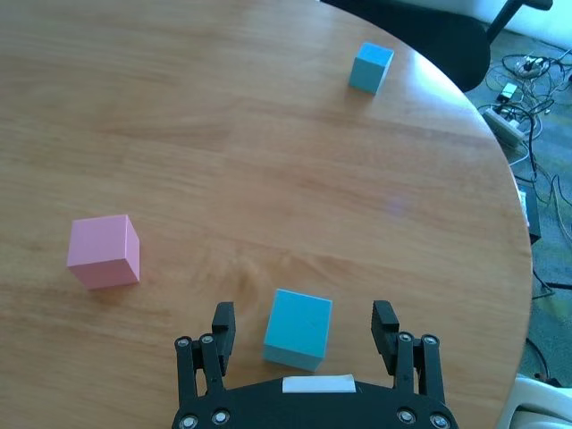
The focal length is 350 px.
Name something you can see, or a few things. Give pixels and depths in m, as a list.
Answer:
- light blue block (298, 329): 0.172 m
- pink block (105, 252): 0.189 m

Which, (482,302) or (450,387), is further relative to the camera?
(482,302)

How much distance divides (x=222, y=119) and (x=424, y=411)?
0.265 metres

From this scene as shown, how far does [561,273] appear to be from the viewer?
3.653 ft

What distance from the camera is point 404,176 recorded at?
11.06 inches

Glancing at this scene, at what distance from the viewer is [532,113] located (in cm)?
156.6

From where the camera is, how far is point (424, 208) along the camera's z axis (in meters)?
0.264

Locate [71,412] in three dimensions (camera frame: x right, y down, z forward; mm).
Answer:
(-104, 96, 171)

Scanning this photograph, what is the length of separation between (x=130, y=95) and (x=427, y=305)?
0.295m

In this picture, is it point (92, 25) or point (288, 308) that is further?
point (92, 25)

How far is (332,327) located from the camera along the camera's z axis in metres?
0.206

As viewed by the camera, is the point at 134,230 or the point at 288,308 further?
the point at 134,230

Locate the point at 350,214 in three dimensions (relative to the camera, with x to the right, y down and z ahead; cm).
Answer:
(5.0, -0.3, 25.5)

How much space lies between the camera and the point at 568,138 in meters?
1.516

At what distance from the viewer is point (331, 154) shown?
289 millimetres

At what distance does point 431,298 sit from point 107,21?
1.380 feet

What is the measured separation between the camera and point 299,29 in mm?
401

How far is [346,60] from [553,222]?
49.60 inches
